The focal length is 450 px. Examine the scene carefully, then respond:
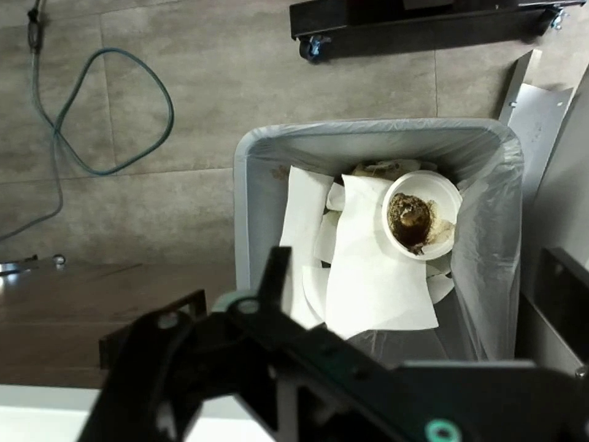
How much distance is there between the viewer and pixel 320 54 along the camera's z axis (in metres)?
1.136

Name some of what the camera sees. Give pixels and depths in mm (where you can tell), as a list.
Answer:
- looped cable (171, 116)
- liner (491, 245): 580 mm

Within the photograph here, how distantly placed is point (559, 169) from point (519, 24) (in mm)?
420

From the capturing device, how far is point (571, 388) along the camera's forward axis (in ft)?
0.255

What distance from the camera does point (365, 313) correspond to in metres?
0.737

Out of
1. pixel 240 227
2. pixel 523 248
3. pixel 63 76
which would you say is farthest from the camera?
pixel 63 76

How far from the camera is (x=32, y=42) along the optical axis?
1.367 m

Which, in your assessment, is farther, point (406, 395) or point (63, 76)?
point (63, 76)

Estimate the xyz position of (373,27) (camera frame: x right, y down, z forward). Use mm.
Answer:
(178, -435, 1003)

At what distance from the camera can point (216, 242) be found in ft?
4.249

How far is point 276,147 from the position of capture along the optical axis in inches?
26.13

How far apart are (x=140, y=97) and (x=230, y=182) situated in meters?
0.355

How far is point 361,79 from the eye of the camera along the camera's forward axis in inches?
43.80

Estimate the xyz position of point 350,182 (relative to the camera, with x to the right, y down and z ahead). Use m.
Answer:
(0.094, -0.065, 0.743)

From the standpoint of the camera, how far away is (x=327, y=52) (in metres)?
1.131

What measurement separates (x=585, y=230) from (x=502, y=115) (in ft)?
1.692

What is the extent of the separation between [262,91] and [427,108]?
0.431m
